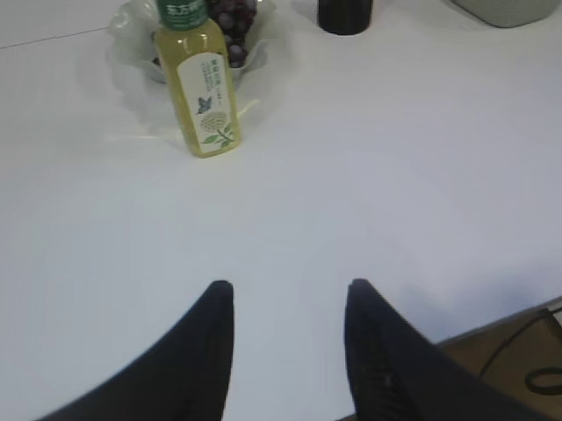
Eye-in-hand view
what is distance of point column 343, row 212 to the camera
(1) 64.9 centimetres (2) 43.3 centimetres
2

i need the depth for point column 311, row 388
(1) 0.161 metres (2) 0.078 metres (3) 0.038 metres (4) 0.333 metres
4

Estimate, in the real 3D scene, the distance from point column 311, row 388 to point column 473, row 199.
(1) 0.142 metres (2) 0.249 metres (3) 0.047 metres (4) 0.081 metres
2

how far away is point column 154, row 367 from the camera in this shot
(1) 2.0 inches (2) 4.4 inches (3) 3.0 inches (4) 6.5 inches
3

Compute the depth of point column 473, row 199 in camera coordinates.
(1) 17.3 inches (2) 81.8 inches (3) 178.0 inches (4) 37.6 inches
1

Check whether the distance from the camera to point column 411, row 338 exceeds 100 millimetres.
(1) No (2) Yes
1

